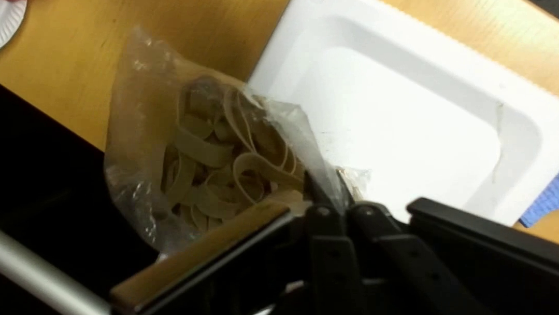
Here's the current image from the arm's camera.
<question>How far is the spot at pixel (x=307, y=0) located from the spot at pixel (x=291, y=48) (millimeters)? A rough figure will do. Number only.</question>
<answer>41</answer>
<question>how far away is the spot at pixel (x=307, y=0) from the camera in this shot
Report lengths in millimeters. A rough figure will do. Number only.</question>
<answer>322</answer>
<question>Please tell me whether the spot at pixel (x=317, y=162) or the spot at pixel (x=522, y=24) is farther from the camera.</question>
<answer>spot at pixel (x=522, y=24)</answer>
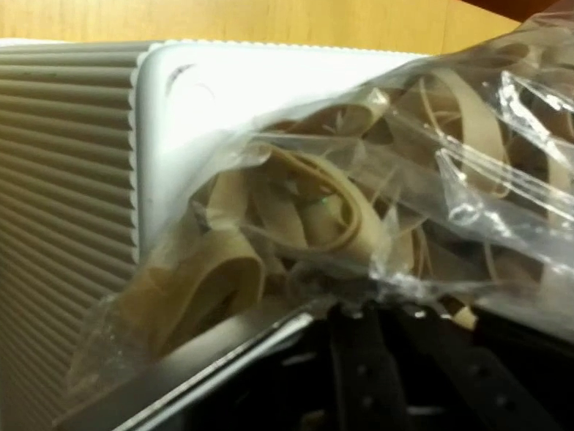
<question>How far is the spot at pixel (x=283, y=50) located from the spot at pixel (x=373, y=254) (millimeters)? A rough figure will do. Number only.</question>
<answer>91</answer>
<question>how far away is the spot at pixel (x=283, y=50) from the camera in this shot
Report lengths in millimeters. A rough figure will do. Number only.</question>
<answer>193</answer>
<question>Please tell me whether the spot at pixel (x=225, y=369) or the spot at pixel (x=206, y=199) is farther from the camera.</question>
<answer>spot at pixel (x=206, y=199)</answer>
